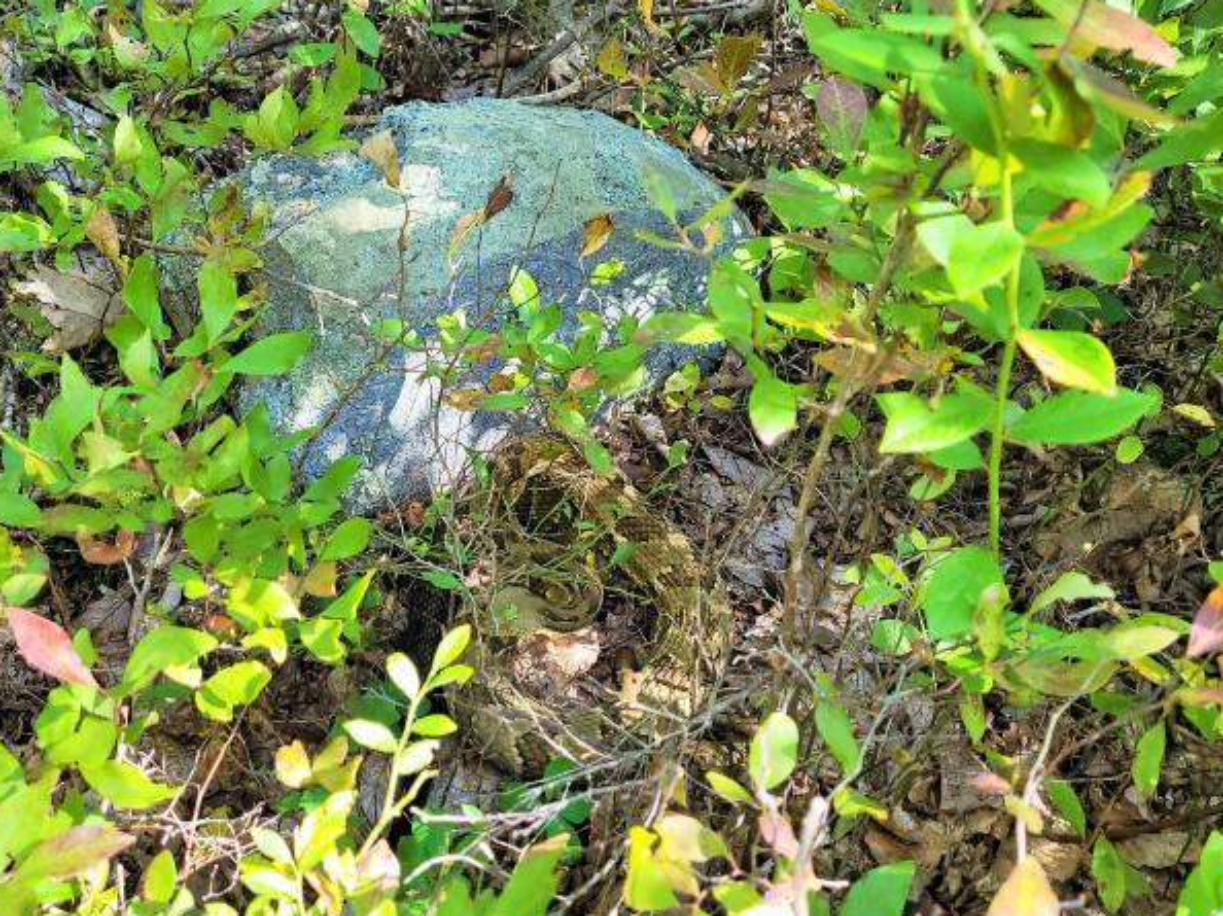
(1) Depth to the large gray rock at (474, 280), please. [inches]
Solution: About 40.4 inches from the camera.
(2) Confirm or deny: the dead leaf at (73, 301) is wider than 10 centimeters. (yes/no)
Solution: No.
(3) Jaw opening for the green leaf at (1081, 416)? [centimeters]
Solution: 2.2 centimeters
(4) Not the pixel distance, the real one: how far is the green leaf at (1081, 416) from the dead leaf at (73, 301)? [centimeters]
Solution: Roughly 68.8 centimeters.
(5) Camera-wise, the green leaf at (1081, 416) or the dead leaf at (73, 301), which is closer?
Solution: The nearer one is the green leaf.
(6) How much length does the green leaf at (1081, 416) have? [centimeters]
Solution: My estimate is 6.1 centimeters.
